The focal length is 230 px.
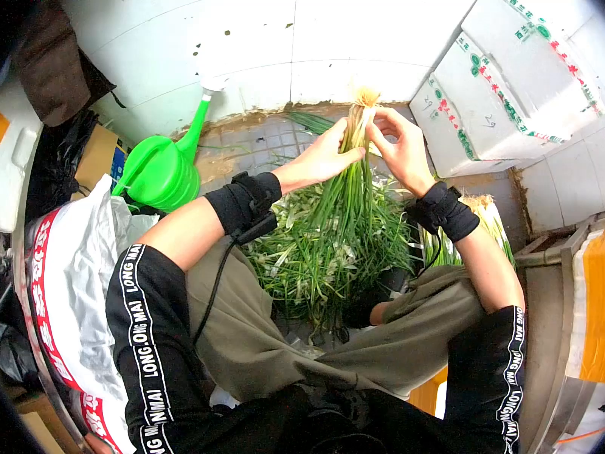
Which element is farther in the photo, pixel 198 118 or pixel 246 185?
pixel 198 118

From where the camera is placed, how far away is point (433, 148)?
0.874 meters

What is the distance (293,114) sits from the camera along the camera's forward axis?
914 millimetres

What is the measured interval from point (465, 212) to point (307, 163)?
0.239 meters

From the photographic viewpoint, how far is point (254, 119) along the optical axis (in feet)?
2.936

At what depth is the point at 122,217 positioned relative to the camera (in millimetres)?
470

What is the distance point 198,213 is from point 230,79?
2.103 ft

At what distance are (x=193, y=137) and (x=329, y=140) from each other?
1.863 ft

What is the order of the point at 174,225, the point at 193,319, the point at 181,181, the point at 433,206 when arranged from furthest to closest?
the point at 181,181 > the point at 433,206 > the point at 193,319 > the point at 174,225

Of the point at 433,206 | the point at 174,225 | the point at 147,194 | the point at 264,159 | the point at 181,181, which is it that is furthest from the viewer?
the point at 264,159

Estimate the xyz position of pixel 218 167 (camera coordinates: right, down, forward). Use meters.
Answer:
(-0.338, -0.238, 0.865)

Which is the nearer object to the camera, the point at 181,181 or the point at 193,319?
the point at 193,319

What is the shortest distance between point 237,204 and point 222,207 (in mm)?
20

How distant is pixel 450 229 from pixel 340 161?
7.48 inches

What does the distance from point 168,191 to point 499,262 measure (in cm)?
82.8

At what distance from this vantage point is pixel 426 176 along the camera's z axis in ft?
0.964

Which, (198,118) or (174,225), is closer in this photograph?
(174,225)

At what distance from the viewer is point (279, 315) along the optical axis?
2.494 feet

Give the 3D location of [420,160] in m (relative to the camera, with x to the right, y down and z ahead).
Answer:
(0.169, -0.097, 0.293)

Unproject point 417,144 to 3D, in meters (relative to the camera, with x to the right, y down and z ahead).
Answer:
(0.163, -0.118, 0.287)

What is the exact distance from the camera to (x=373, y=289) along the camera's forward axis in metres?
0.760

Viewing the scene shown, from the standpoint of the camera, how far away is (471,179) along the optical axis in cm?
96.6

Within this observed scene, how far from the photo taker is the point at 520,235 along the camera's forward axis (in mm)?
915
